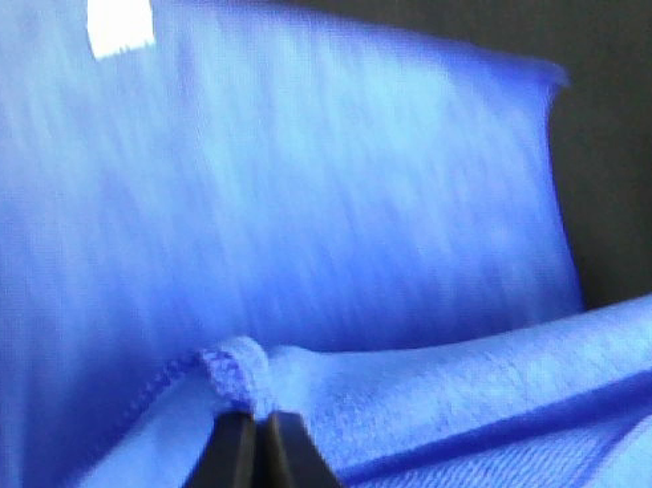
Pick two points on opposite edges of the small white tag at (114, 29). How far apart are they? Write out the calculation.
True span ~ 2.8 cm
Opposite edges: (88, 29), (153, 29)
Apparent span = 153 - 88 = 65 px
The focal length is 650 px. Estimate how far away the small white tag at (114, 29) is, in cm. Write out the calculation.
Distance = focal length * true span / apparent span = 650 * 2.8 / 65 = 28.0 cm
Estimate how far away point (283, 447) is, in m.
0.101
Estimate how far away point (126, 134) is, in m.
0.261
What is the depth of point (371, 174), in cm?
32.7
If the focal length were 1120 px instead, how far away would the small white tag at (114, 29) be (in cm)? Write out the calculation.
Distance = focal length * true span / apparent span = 1120 * 2.8 / 65 = 48.2 cm
